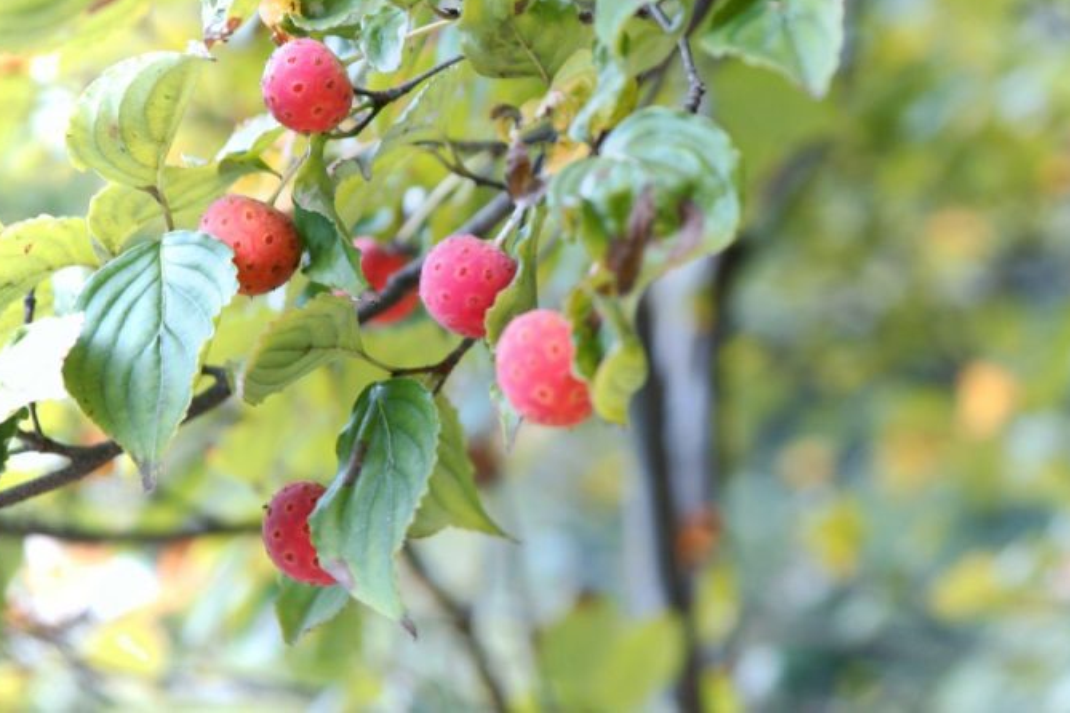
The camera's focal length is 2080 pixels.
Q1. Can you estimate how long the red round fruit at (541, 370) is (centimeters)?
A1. 2.4cm

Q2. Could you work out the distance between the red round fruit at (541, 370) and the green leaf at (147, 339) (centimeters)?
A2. 8.7cm

